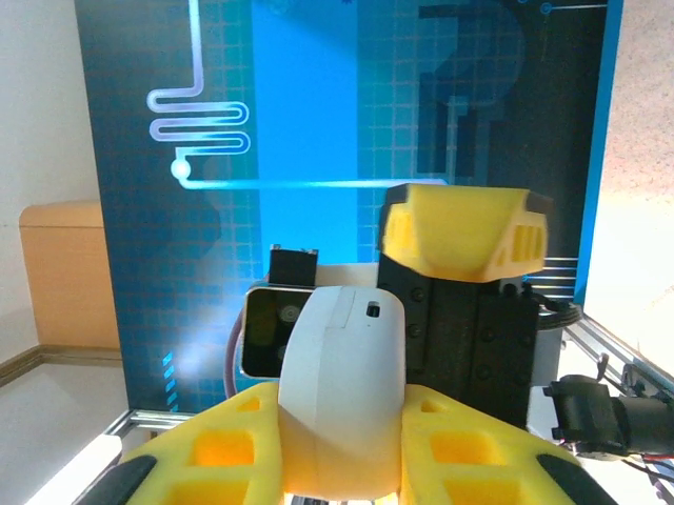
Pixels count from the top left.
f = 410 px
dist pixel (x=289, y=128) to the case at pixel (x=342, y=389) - 75.3 cm.
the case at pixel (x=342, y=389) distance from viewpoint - 7.9 cm.
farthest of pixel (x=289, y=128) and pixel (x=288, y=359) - Pixel (x=289, y=128).
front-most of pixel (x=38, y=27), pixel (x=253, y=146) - Pixel (x=253, y=146).
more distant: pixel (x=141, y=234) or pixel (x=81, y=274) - Pixel (x=81, y=274).
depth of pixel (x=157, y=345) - 92.6 cm.
